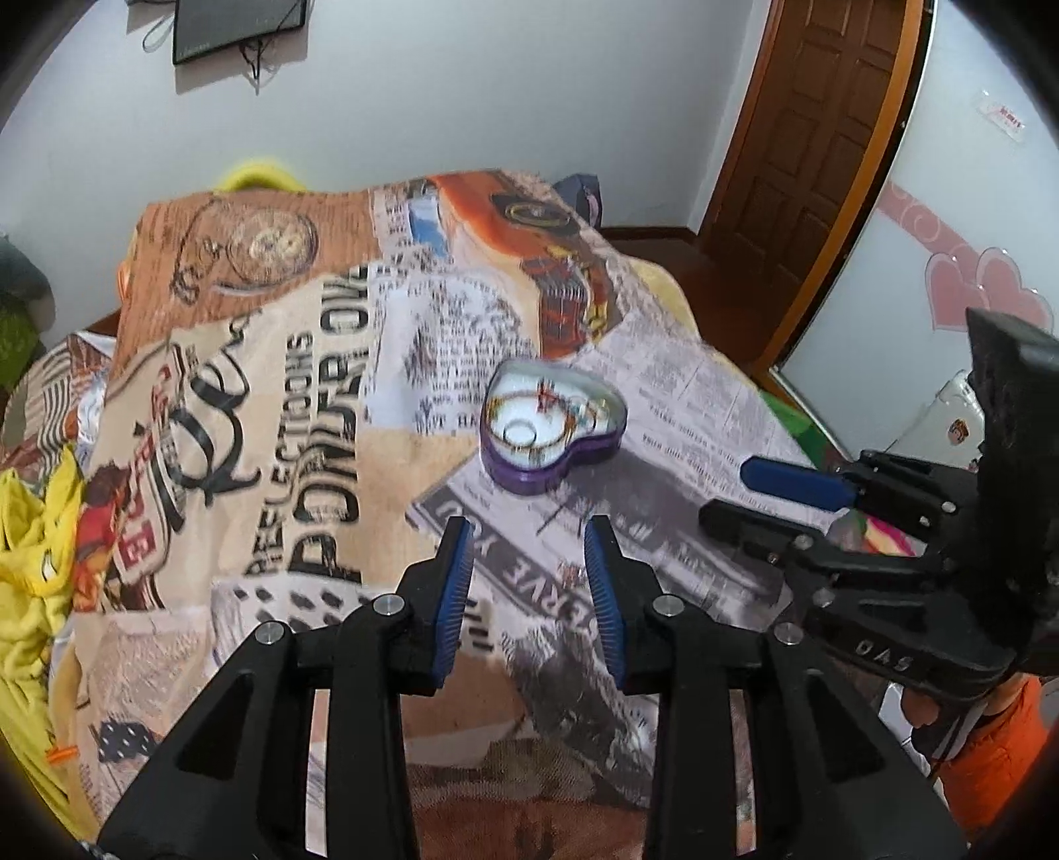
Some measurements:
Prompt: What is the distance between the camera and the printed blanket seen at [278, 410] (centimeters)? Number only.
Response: 25.2

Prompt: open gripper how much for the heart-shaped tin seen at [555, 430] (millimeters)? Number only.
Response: 91

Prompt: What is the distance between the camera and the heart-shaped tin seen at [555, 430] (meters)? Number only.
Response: 0.264

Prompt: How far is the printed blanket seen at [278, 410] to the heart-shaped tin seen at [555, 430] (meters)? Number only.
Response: 0.198

